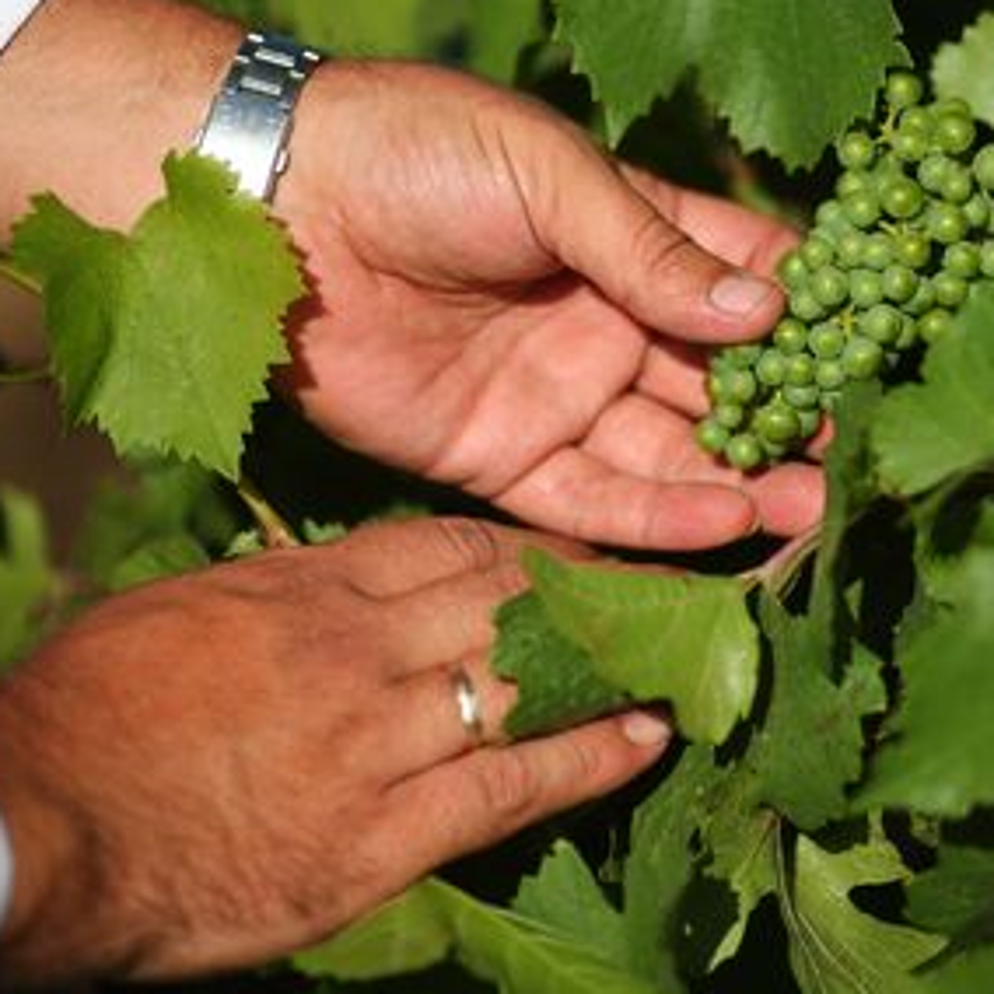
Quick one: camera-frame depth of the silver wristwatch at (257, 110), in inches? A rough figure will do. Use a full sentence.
The distance between the lens and the silver wristwatch at (257, 110) is 33 inches.

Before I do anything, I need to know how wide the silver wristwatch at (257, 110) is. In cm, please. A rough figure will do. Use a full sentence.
The silver wristwatch at (257, 110) has a width of 2 centimetres.

